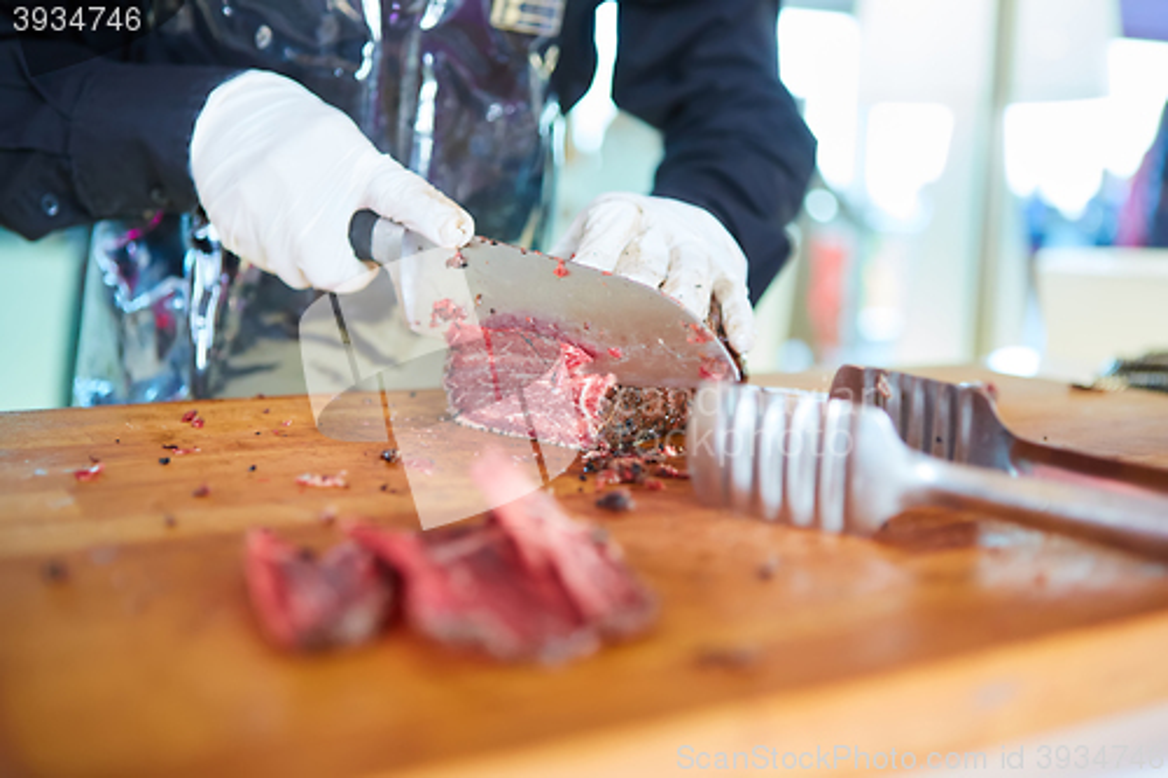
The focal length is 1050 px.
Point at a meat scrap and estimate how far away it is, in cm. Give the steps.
Location: (456, 582)
Edges: (251, 587), (638, 582)
Apparent span = √((638 - 251)² + (587 - 582)²) = 387 px
Real span ≈ 11.6 cm
Distance from the camera = focal length × real span / apparent span = 1050 × 11.6 / 387 = 31.5 cm
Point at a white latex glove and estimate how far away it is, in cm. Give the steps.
Location: (304, 183)
Edges: (195, 127), (459, 246)
Apparent span = √((459 - 195)² + (246 - 127)²) = 290 px
Real span ≈ 14.9 cm
Distance from the camera = focal length × real span / apparent span = 1050 × 14.9 / 290 = 53.9 cm
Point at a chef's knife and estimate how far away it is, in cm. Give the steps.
Location: (547, 307)
Edges: (351, 237), (734, 363)
Apparent span = √((734 - 351)² + (363 - 237)²) = 403 px
Real span ≈ 18.9 cm
Distance from the camera = focal length × real span / apparent span = 1050 × 18.9 / 403 = 49.2 cm
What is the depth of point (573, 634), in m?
0.303
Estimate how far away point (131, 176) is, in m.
0.590
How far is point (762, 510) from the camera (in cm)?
39.2
